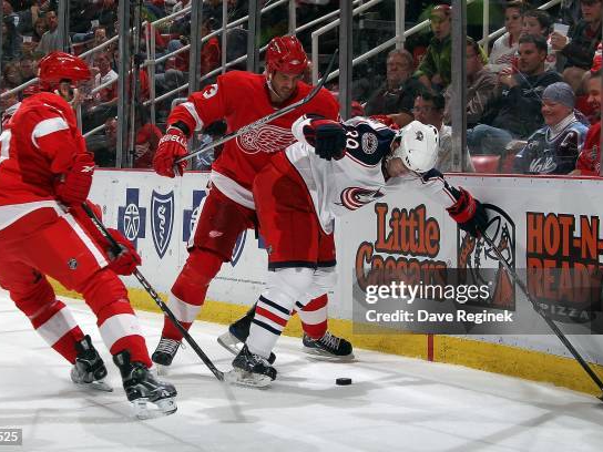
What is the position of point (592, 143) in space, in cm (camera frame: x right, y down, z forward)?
(116, -33, 858)

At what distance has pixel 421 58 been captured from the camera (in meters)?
10.4

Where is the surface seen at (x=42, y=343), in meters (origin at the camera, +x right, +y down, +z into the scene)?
(-1.23, 0.56, 10.24)

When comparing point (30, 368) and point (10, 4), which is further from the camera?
point (10, 4)

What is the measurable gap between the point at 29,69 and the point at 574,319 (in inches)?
395

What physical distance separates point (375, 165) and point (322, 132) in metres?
0.38

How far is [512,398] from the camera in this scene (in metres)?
8.00

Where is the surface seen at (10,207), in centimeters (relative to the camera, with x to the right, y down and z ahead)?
(-100, -6, 735)

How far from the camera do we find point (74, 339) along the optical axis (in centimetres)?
827

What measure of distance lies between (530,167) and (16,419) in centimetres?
280

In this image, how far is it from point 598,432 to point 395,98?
403cm

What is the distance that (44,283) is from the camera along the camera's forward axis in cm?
812

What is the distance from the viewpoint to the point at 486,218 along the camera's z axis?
28.4 ft

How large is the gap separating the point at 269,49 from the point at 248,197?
80 cm

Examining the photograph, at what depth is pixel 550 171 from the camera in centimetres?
892

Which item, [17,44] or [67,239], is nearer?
[67,239]

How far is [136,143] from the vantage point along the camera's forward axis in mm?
14565

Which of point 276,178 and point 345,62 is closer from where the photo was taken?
point 276,178

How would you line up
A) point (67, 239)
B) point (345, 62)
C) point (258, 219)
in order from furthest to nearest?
point (345, 62), point (258, 219), point (67, 239)

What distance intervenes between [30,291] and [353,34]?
369 centimetres

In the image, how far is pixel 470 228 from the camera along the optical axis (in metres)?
8.66

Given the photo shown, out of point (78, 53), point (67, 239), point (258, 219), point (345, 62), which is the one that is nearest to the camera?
point (67, 239)

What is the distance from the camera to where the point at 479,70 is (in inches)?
386
